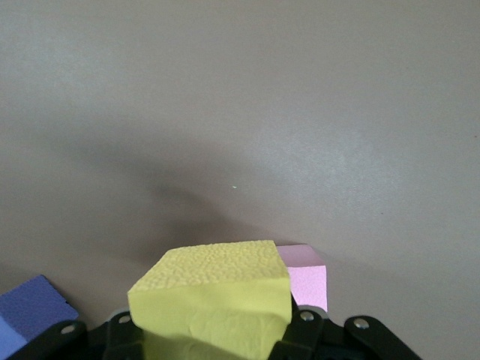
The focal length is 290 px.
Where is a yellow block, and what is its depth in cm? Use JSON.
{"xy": [212, 301], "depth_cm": 10.0}
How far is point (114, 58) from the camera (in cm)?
27.5
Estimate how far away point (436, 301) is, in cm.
28.1
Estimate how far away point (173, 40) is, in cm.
27.2
